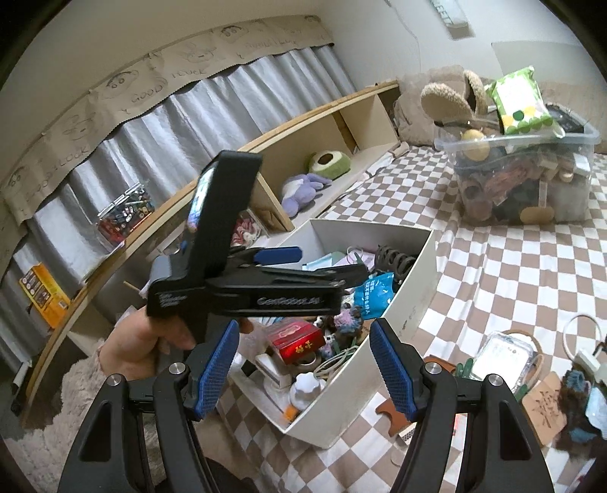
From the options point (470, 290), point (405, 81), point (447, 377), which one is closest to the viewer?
point (447, 377)

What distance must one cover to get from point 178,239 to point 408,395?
655mm

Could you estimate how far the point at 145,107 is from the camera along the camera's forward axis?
580mm

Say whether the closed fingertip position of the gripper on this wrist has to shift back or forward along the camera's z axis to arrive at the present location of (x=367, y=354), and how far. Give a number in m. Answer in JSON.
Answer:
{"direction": "forward", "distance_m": 0.089}

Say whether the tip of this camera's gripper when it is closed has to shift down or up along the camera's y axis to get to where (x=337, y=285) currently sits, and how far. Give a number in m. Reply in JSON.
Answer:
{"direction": "up", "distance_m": 0.023}

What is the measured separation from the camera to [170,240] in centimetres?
54.8

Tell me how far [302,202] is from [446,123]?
1.670 ft

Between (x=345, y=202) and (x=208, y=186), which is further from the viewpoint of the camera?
(x=345, y=202)

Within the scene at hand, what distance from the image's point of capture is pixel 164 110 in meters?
0.64

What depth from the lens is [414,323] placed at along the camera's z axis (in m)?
0.30

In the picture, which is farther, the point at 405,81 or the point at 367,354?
the point at 405,81

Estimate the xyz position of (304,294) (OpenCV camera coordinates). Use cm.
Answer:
(0.0, 1.9, 13.1)

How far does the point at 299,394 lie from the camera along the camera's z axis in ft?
0.79

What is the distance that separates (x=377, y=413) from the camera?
23.7 cm

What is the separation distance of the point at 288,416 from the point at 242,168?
0.28m

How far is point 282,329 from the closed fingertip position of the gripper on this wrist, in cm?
18.2

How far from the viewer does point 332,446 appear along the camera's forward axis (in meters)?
0.22

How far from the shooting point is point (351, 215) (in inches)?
25.82

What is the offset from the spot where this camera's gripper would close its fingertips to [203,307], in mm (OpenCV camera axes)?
(-64, -8, 3)

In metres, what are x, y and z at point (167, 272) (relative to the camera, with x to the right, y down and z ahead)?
(-0.085, 0.007, 0.127)

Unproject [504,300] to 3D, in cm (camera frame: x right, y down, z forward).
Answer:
(30.2, 5.9, 25.6)

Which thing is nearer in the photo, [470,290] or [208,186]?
[208,186]

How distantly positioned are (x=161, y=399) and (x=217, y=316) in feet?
0.27

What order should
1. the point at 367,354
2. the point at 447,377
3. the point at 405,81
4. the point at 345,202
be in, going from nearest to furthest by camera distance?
the point at 447,377 < the point at 367,354 < the point at 345,202 < the point at 405,81

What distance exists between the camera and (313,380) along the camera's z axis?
243 millimetres

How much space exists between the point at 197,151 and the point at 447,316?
920 millimetres

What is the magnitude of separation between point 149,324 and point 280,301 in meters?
0.09
